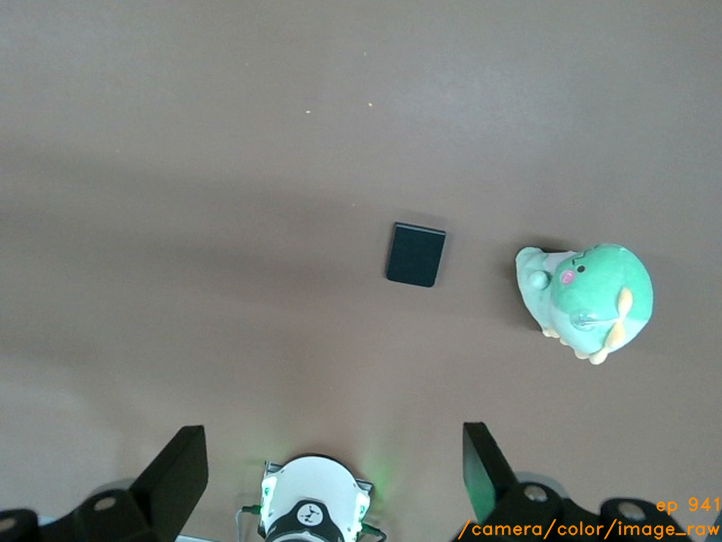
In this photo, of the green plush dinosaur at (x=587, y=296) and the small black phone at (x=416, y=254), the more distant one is the small black phone.
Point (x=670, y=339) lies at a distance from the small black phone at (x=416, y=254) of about 16.0 in.
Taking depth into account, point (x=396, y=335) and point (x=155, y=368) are 15.7 in apart.
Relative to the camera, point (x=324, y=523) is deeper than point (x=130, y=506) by 20.9 in.
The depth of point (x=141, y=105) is 23.3 in.
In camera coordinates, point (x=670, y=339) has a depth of 25.6 in.
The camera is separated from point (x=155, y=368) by 28.1 in.
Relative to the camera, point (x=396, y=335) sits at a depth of 26.5 in.
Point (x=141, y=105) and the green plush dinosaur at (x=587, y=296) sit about 24.1 in from each other.
